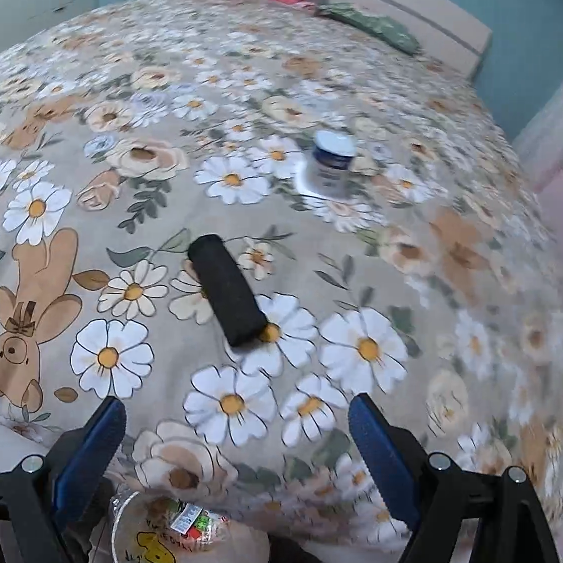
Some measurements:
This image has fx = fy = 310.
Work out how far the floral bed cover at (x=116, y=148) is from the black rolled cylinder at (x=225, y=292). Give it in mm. 233 millimetres
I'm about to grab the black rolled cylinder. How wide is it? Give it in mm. 31 millimetres
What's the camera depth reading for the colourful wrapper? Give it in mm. 584 millimetres
